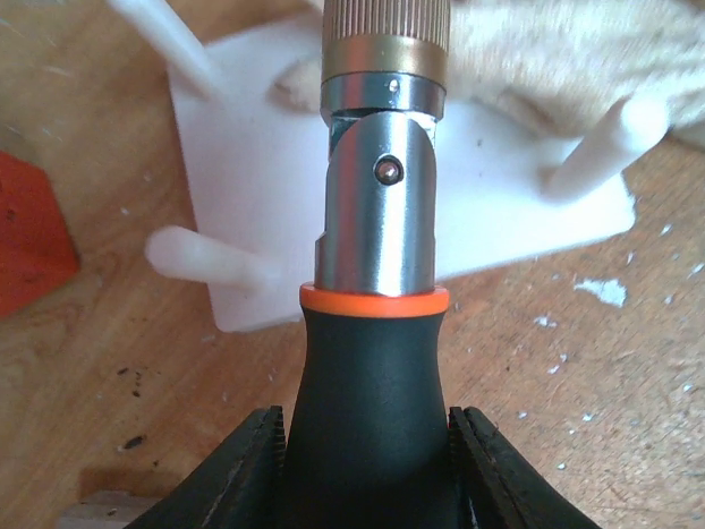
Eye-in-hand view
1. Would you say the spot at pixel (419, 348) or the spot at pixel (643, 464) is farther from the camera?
The spot at pixel (643, 464)
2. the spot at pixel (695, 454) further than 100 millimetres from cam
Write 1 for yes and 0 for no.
1
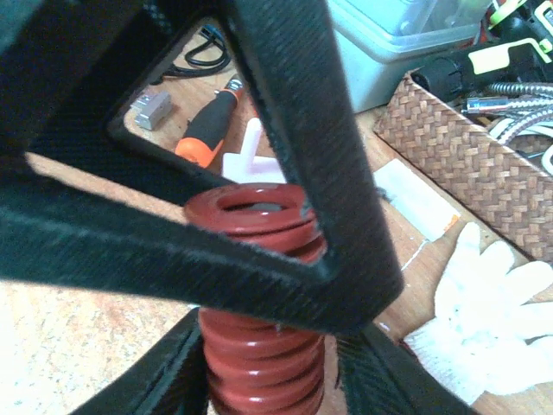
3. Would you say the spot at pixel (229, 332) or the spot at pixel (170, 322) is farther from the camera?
The spot at pixel (170, 322)
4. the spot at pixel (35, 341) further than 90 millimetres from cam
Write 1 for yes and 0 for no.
1
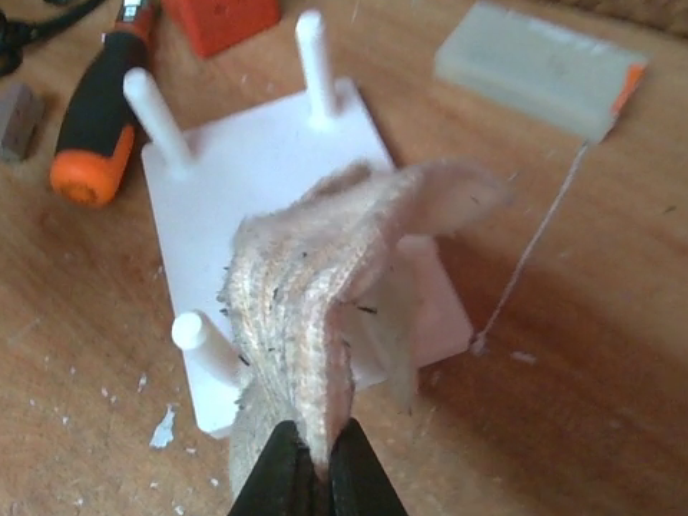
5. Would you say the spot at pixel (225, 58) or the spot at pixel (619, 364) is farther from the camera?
The spot at pixel (225, 58)
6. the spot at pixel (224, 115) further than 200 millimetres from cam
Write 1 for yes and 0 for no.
1
